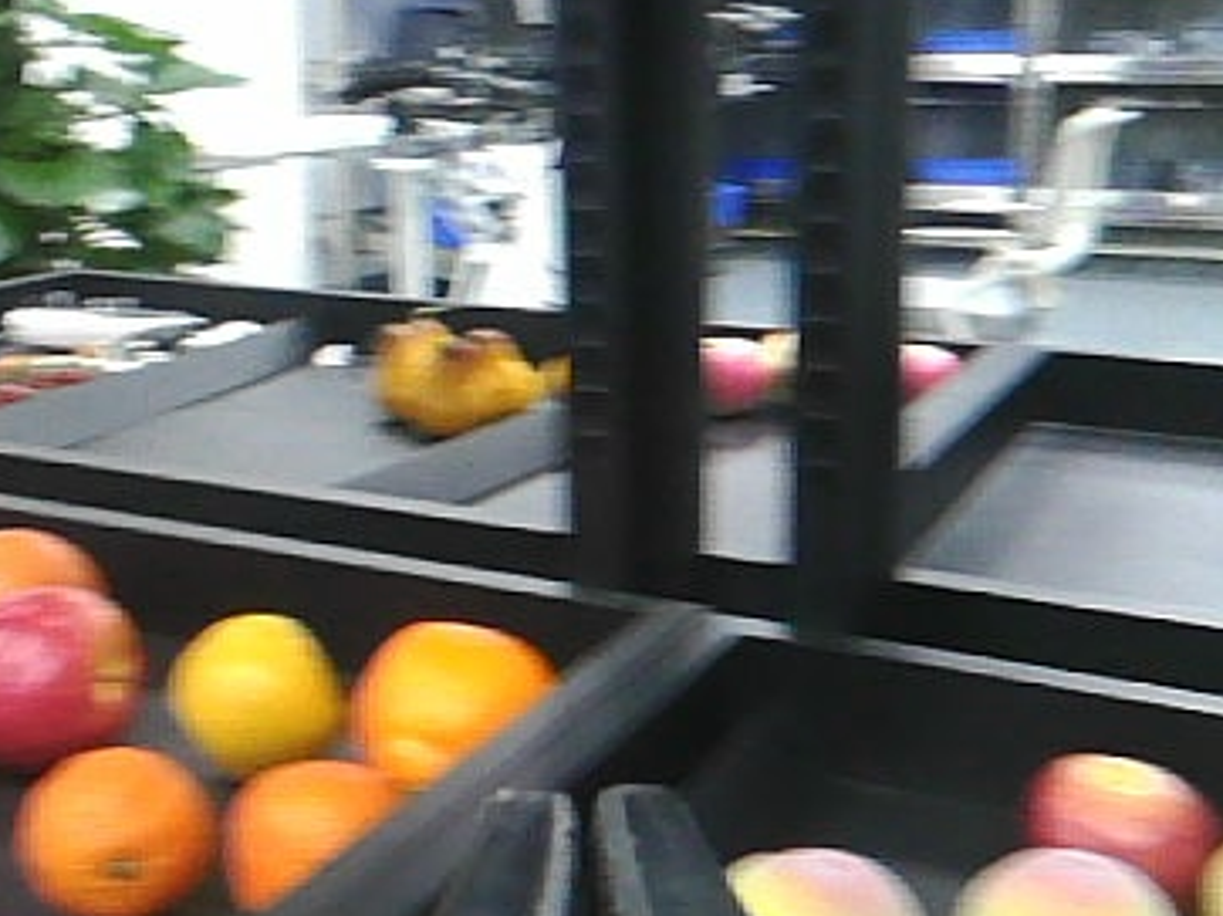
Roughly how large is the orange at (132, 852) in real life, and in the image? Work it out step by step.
Actual size ≈ 7.8 cm
Opposite edges: (48, 768), (180, 900)
Apparent size = √((180 - 48)² + (900 - 768)²) = 187 px
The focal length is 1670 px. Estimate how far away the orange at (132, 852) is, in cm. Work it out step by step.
Depth = focal length · actual size / apparent size = 1670 · 7.8 / 187 = 69.7 cm
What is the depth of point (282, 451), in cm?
147.1
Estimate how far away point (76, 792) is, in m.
0.689
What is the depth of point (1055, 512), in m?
1.261
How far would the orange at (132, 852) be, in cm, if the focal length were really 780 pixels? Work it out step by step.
Depth = focal length · actual size / apparent size = 780 · 7.8 / 187 = 32.5 cm
